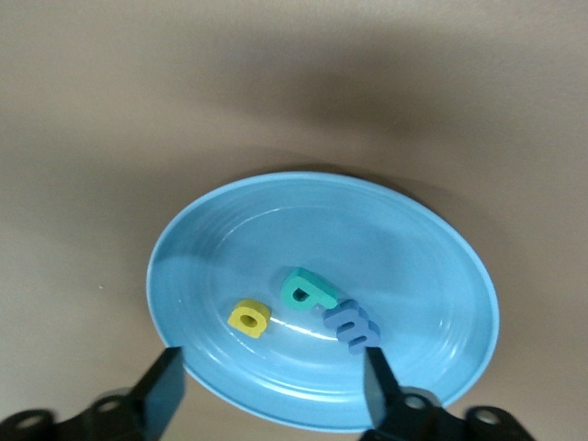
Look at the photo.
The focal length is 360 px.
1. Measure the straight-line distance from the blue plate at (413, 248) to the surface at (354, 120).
Close to 2.8 in.
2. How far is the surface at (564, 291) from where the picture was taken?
Estimated at 7.7 in.
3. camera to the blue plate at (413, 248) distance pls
It's roughly 7.2 in from the lens.
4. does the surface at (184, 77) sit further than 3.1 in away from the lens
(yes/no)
Yes.
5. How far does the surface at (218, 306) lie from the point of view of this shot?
It's about 9.1 in away.
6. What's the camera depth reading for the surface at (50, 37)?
Around 6.8 in.
